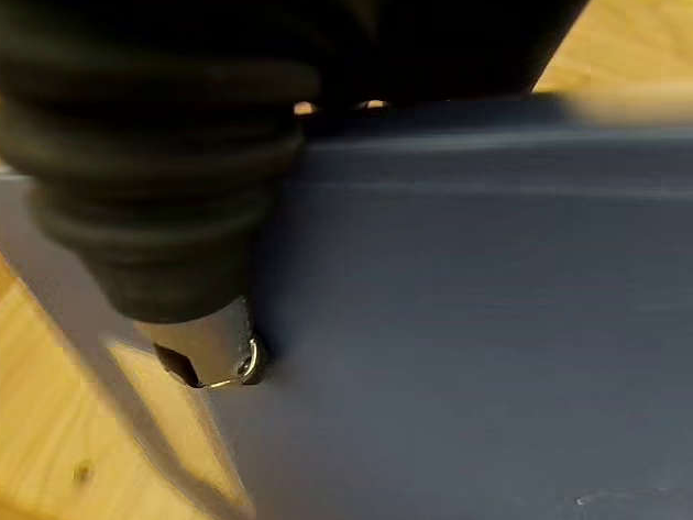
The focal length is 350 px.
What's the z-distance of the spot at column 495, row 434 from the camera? 3 in.
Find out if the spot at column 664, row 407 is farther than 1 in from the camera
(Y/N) Y.
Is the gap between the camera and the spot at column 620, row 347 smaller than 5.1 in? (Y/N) Y.
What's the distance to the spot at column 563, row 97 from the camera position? 2 in.
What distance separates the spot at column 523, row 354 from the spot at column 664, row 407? 1 in.
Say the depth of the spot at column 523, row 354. 3 in.
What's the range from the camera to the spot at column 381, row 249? 3 in.
